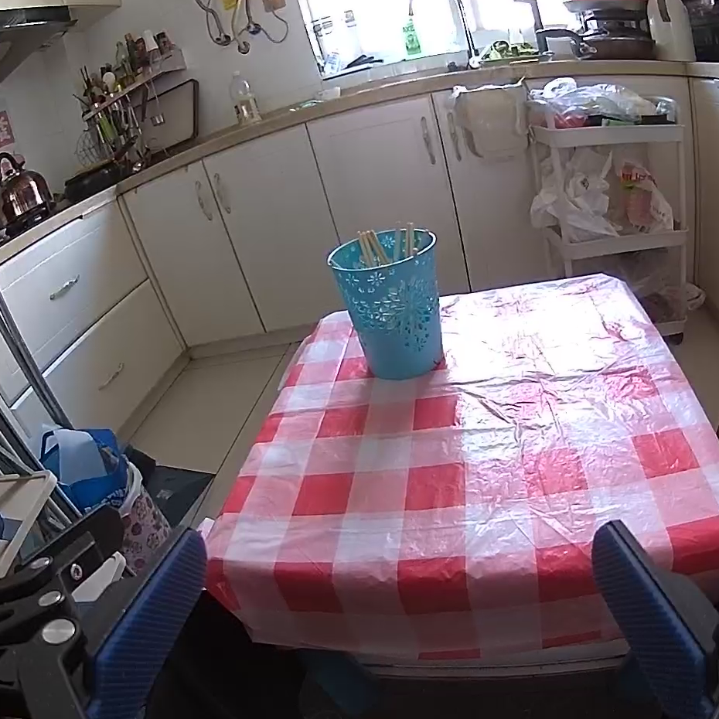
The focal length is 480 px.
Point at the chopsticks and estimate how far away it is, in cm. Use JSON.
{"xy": [369, 247], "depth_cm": 59.1}
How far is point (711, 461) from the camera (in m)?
0.363
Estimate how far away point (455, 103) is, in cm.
102.1
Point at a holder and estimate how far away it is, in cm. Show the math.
Pixel: (393, 306)
Endpoints: (346, 307), (439, 301)
Apparent size = sqrt((439 - 346)^2 + (307 - 301)^2) = 93 px
Actual size: about 10.8 cm
Distance = focal length * actual size / apparent size = 480 * 10.8 / 93 = 55.7 cm
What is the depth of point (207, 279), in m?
1.539
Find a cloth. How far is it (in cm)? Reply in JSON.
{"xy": [475, 468], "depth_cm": 44.1}
